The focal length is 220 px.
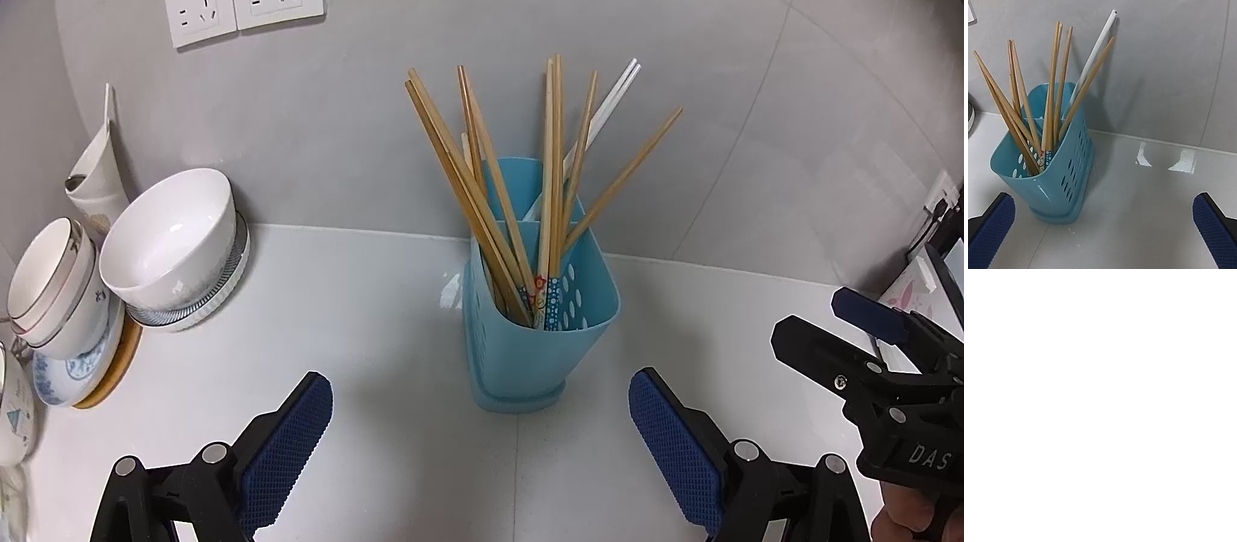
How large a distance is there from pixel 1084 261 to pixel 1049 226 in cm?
7.6

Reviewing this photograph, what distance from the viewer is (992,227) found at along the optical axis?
3.31 inches

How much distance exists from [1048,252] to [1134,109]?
255 millimetres

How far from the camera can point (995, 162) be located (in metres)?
0.233

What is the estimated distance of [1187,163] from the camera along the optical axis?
0.348 meters

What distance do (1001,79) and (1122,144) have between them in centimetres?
26.9

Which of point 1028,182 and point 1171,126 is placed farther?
point 1171,126

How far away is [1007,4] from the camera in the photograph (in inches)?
10.59

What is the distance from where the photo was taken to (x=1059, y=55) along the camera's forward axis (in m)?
0.315

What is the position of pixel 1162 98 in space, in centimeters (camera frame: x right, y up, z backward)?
(8.7, 5.3, -31.4)

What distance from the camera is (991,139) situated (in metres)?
0.450

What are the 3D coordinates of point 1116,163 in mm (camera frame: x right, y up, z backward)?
(23, -48, -368)

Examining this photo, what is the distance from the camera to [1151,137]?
38.3 centimetres

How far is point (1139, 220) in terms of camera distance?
295 millimetres

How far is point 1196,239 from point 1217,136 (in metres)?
0.167

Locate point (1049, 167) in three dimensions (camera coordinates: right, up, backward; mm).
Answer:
(-53, -33, -217)

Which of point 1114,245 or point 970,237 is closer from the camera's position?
point 970,237

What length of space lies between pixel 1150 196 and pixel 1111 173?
73 millimetres

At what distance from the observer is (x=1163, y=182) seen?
330 millimetres

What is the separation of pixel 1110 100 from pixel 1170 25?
15.9 cm

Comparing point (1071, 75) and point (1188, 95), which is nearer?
point (1188, 95)

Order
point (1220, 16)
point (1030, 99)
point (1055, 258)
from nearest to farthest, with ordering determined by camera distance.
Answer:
point (1220, 16) → point (1055, 258) → point (1030, 99)

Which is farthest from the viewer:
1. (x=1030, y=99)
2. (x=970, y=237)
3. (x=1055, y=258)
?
(x=1030, y=99)
